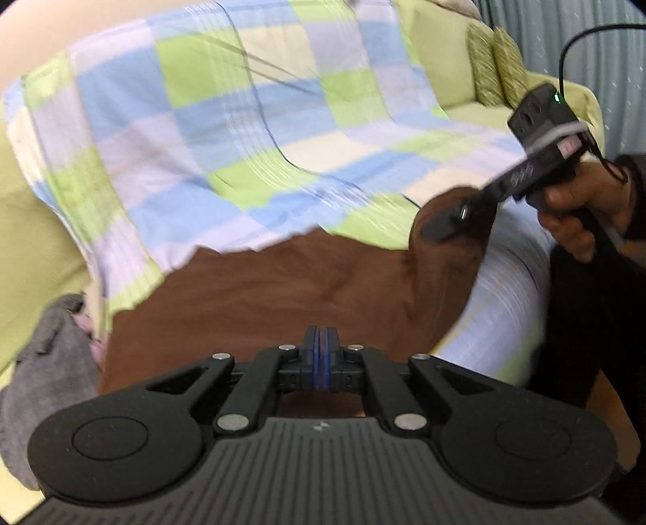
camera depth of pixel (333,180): 49.9 cm.
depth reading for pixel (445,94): 88.1 cm.
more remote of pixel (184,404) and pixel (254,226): Pixel (254,226).
